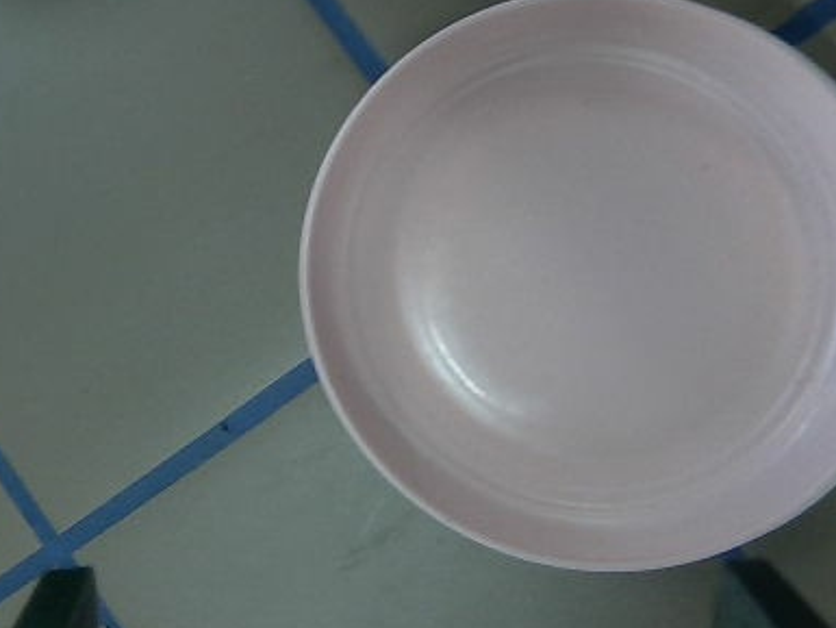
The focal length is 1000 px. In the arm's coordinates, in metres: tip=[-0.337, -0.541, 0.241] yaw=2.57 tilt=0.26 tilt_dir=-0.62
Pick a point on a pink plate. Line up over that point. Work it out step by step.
Pink plate: pixel (611, 268)
Going straight down, the gripper lands at: (508, 324)
Error right in the picture ≈ 0.036 m
Error up in the picture ≈ 0.022 m
Picture right, in the arm's axes = (cos(yaw), sin(yaw)) = (cos(2.57), sin(2.57)) = (-0.841, 0.541)
Picture up, in the arm's axes = (-sin(yaw), cos(yaw)) = (-0.541, -0.841)
Move = error right · picture right + error up · picture up = 0.036 · (-0.841, 0.541) + 0.022 · (-0.541, -0.841) = (-0.042, 0.001) m
Goal = tip + move = (-0.337, -0.541) + (-0.042, 0.001) = (-0.379, -0.540) m
Distance to move = √((-0.042)² + 0.001²) = 0.042 m
Already lined up (within 0.02 m)? 0.042 ≥ 0.02, so no
